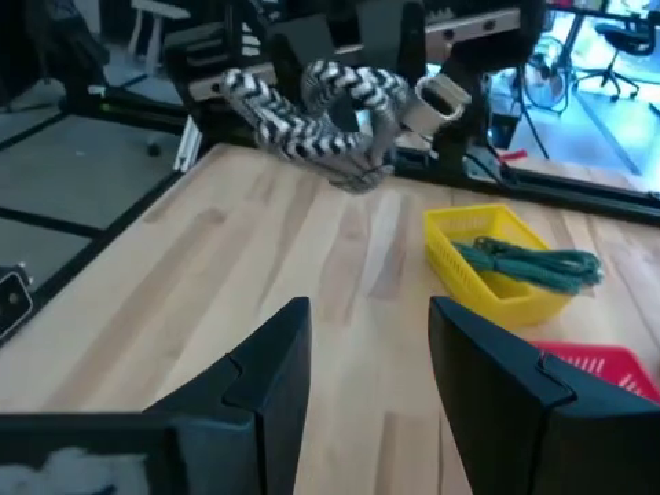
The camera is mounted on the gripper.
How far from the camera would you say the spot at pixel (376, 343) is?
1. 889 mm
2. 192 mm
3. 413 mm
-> 3. 413 mm
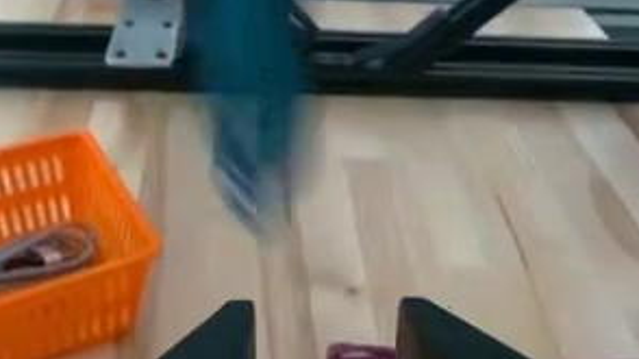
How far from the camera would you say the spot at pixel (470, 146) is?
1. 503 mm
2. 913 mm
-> 1. 503 mm
